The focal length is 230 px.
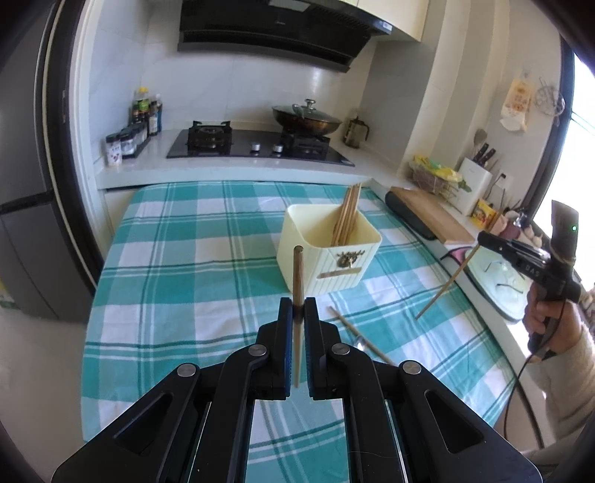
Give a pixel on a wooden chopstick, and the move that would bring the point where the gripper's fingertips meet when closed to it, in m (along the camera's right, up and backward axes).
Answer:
(298, 275), offset (0.002, 0.016, -0.015)

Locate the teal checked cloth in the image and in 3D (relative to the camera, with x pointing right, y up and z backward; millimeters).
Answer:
(179, 282), at (-217, -69, -387)

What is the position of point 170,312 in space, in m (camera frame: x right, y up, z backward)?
(-0.211, -0.112, -0.336)

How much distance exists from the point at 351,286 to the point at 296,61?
3.852 ft

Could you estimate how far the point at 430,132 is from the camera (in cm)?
89.5

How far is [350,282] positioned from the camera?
451 millimetres

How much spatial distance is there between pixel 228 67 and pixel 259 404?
130.3 centimetres

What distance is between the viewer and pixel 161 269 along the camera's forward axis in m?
0.399

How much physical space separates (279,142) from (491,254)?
98.6 centimetres

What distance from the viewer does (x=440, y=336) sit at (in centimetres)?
40.3

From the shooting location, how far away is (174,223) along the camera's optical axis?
0.511 metres

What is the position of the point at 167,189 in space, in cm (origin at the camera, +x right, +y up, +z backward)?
(-39.4, 17.5, -61.3)

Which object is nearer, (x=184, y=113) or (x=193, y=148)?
(x=193, y=148)

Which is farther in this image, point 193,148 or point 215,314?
point 193,148

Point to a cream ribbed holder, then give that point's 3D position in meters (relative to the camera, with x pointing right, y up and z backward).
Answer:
(329, 260), at (0.056, -0.024, -0.374)

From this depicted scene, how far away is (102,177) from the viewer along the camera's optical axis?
52.6cm

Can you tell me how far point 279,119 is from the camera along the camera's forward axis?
34.76 inches

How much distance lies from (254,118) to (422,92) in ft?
2.871

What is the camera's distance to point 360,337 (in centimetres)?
37.4

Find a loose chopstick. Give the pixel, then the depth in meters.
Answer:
[353, 331], 0.386 meters

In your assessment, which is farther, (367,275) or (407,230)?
(407,230)
